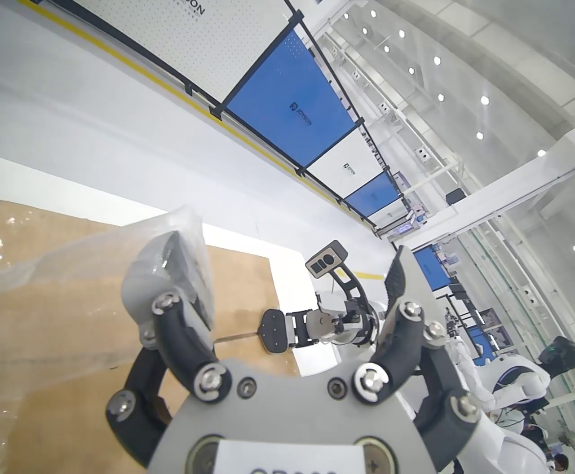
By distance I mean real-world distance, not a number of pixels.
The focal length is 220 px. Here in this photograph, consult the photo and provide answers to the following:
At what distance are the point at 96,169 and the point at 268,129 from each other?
190.6cm

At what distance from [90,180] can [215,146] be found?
1118mm

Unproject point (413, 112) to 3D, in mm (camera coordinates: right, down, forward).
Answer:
(3159, -3273, 5447)

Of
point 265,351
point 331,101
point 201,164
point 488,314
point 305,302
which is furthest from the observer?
point 488,314

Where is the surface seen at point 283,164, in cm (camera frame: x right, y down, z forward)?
(-11.1, -100.4, 294.8)

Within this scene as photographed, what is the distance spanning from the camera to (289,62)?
1929 mm

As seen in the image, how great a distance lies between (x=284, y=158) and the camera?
2939mm

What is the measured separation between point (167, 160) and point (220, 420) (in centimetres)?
162.9

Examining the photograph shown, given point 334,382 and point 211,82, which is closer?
point 334,382

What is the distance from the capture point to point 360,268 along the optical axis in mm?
3318

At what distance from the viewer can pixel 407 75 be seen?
5.274m

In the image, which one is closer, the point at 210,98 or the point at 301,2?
the point at 210,98

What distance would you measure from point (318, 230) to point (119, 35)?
2.529m

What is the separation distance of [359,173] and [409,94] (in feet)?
12.126

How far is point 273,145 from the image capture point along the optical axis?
270.5 cm

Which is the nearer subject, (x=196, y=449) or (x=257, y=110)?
(x=196, y=449)

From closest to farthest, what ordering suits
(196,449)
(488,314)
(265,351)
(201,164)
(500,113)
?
1. (196,449)
2. (265,351)
3. (201,164)
4. (500,113)
5. (488,314)

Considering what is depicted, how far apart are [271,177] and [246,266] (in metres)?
2.268

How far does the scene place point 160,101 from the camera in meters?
1.572

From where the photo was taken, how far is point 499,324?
5.269 meters

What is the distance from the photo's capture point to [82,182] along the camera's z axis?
0.906 m

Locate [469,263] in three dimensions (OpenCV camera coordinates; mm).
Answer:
(4861, 729, 5702)

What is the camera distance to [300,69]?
2020mm
